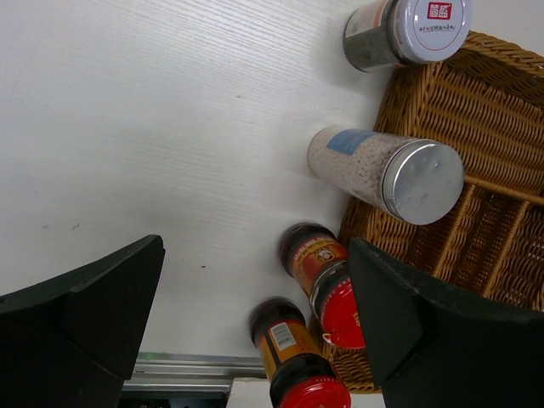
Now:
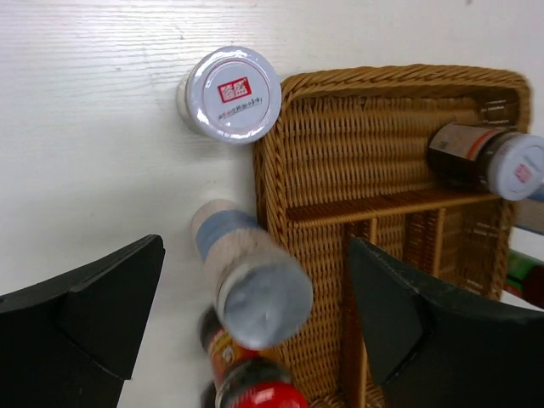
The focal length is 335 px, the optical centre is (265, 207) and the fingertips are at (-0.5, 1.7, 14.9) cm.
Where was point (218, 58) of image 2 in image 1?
out of view
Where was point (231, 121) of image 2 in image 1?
[427, 36]
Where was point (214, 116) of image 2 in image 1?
[417, 27]
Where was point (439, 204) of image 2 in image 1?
[526, 196]
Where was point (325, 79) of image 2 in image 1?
[485, 42]
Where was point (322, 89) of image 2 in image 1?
[478, 50]
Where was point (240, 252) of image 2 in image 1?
[396, 144]
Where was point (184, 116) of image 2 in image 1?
[357, 36]
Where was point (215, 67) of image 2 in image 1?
out of view
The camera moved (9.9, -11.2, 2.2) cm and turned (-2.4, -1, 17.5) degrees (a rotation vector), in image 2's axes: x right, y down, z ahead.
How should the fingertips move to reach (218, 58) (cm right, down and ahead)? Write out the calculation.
Same point in image 1: out of view, so can't triangulate
Estimated depth ~ 20.3 cm
Right of the camera = (x - centre x) * depth / focal length = (218 - 265) * 20.3 / 335 = -2.8 cm
Down from the camera = (y - centre y) * depth / focal length = (58 - 207) * 20.3 / 335 = -9.0 cm
Offset = (right, down, depth) - fingertips = (-2.8, -9.0, 20.3) - (-0.5, 1.7, 14.9) = (-2.3, -10.7, 5.4) cm
Is that point where the fingertips would close? no
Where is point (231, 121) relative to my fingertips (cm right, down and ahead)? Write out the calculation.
Same point in image 1: (427, 36)
Lens distortion: small
Without the rotation = (427, 36) rotated by (2.4, 1, -17.5) degrees = (375, -27)
Shift in y = -27 - 121 = -148 px
Pixels from centre = -27 - 207 = -234 px
Depth = (focal length * move down - pixels from centre * move ahead) / shift = (335 * (-11.2) - (-234) * 2.2) / (-148) = (-3752 - (-514.8)) / (-148) = -3237.2 / (-148) = 21.9 cm
Right of the camera = (x - centre x) * depth / focal length = (231 - 265) * 21.9 / 335 = -2.2 cm
Down from the camera = (y - centre y) * depth / focal length = (121 - 207) * 21.9 / 335 = -5.6 cm
Offset = (right, down, depth) - fingertips = (-2.2, -5.6, 21.9) - (-0.5, 1.7, 14.9) = (-1.7, -7.3, 7.0) cm
Is that point where the fingertips would close? no
